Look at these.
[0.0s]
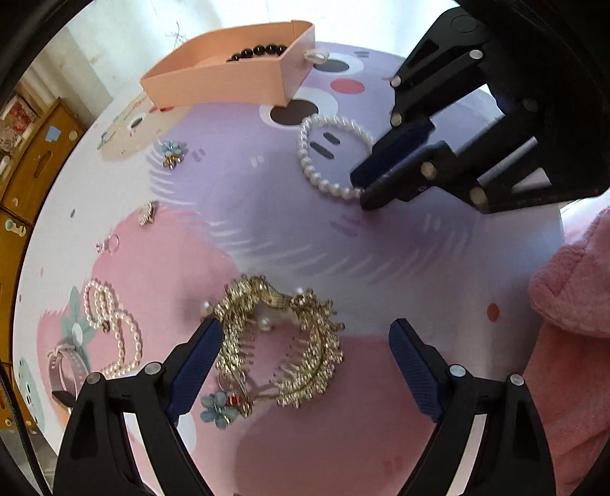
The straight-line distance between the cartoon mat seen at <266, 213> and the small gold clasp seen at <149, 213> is 9.2 centimeters.
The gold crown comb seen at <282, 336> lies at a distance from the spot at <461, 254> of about 12.2 centimeters.
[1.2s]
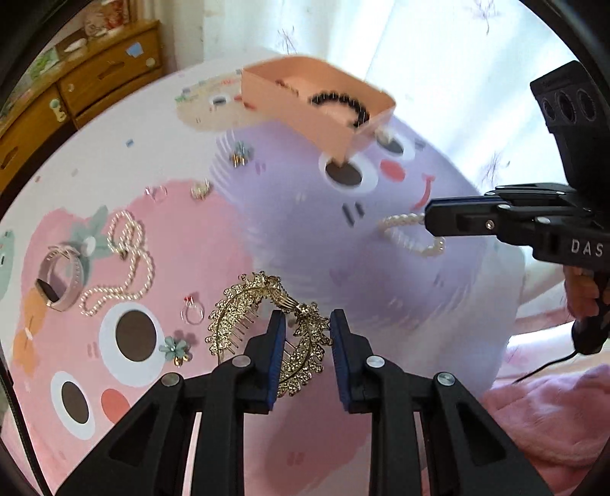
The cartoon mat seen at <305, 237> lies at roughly 19.6 centimeters from the camera.
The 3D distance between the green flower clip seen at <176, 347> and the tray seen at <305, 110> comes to 24.4 centimeters.
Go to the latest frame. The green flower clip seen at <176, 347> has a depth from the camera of 14.5 centimeters.
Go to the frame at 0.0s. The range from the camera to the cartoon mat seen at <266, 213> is 14.1 centimeters.
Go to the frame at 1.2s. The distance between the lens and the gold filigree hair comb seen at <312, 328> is 12.4 centimeters.
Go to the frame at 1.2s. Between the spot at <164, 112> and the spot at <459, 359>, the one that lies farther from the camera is the spot at <164, 112>.
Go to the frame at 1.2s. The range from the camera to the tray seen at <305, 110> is 20.7 centimeters.
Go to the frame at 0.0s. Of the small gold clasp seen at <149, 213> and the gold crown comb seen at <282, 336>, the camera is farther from the small gold clasp.
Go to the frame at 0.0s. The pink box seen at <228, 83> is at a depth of 15.5 centimeters.
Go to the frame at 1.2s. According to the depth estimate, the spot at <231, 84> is 26.4 centimeters from the camera.
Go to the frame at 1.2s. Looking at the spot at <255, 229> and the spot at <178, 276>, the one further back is the spot at <255, 229>.
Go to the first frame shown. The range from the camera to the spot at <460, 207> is 13.7 centimeters.
